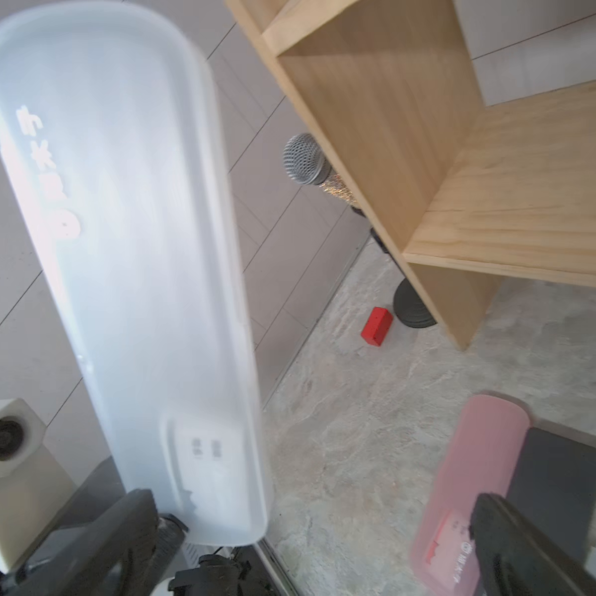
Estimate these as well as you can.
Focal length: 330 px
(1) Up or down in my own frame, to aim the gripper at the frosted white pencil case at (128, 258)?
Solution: up
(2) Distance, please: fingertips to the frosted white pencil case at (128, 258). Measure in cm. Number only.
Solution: 10
